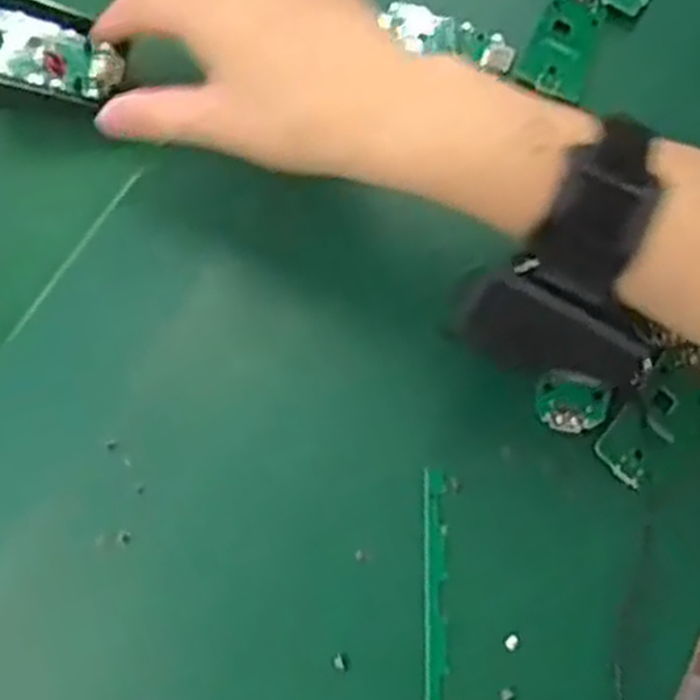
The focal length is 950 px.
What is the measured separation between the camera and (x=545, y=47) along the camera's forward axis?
44.3 centimetres

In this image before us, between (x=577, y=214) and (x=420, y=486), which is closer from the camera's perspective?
(x=577, y=214)

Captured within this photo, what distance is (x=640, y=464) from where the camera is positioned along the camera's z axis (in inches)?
15.12

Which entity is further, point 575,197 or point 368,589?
point 368,589

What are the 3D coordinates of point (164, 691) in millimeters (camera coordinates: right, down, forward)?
(-67, 123, 349)

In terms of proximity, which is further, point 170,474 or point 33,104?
point 33,104

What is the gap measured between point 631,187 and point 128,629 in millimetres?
240

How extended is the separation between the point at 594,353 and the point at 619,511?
72 mm

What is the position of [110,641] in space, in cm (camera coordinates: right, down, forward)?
(-8.7, 10.7, 35.5)

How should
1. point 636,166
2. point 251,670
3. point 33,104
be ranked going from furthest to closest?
point 33,104
point 251,670
point 636,166

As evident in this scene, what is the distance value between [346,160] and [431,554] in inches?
6.08

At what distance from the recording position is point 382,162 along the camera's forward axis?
1.115ft

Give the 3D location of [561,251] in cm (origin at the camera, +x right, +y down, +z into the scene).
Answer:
(7.5, -3.5, 33.4)

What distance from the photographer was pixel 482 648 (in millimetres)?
362

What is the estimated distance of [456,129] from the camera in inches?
12.93

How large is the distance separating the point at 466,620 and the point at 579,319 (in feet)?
0.403

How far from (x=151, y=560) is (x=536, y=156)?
205 millimetres

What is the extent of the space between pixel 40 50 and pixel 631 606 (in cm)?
33.6

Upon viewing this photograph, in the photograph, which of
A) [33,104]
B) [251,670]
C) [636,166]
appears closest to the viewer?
[636,166]

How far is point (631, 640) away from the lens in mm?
360

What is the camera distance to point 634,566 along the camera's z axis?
1.209 feet

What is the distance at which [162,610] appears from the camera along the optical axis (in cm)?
35.9

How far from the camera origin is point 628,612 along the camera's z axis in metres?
0.362
